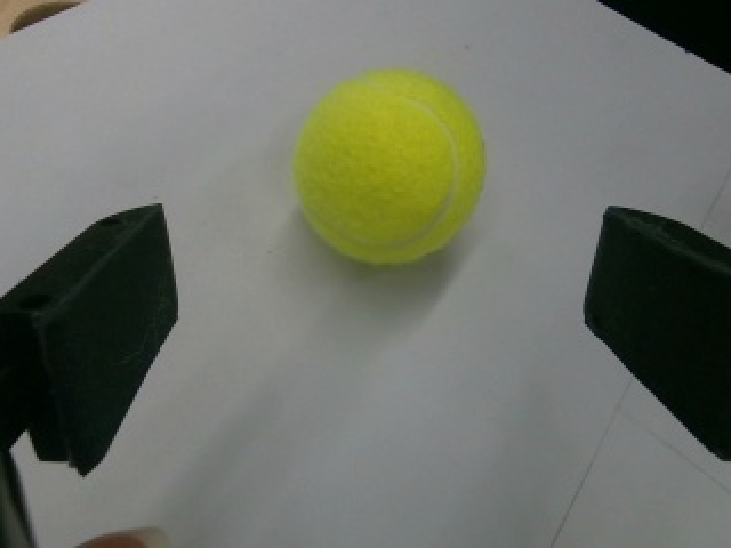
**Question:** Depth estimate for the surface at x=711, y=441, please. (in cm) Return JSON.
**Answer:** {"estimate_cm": 7.4}

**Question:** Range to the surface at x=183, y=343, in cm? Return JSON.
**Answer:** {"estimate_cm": 16.3}

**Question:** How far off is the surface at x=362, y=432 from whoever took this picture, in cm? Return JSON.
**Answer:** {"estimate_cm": 15.9}

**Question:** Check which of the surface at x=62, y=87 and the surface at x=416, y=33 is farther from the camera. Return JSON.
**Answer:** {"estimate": "surface at x=416, y=33"}

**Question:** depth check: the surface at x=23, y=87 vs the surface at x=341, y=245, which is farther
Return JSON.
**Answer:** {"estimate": "surface at x=23, y=87"}

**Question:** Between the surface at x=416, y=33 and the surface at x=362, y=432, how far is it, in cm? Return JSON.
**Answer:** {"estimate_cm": 22.0}

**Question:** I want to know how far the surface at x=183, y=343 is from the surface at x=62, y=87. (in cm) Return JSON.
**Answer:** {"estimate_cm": 13.6}

